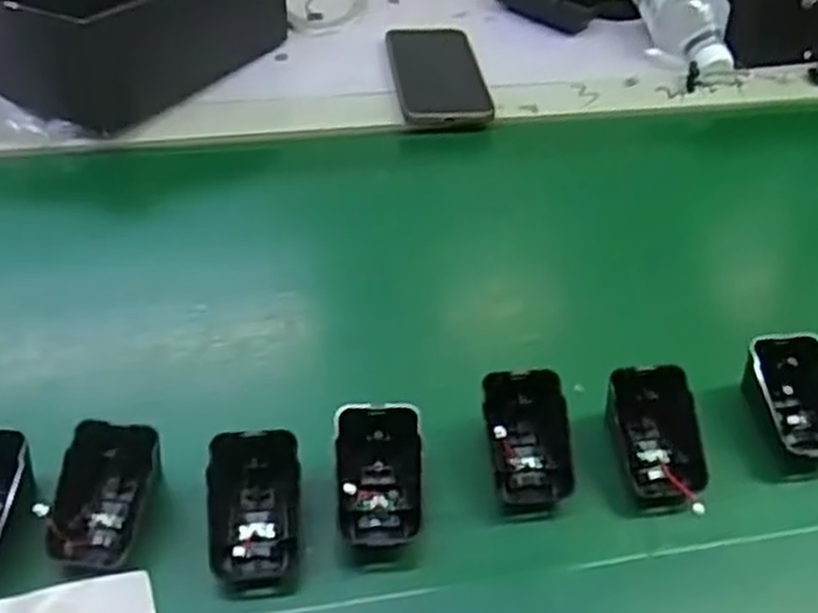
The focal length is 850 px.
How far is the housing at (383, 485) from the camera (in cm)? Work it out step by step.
Opposite edges: (378, 405), (377, 548)
Physical span across the line of sight ≈ 7.3 cm
Span in the image = √((378 − 377)² + (548 − 405)²) = 143 px
Distance from the camera = focal length × physical span / span in the image = 850 × 7.3 / 143 = 43.4 cm
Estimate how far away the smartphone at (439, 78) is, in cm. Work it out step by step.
Opposite edges: (386, 32), (493, 118)
Physical span across the line of sight ≈ 11.9 cm
Span in the image = √((493 − 386)² + (118 − 32)²) = 137 px
Distance from the camera = focal length × physical span / span in the image = 850 × 11.9 / 137 = 73.8 cm
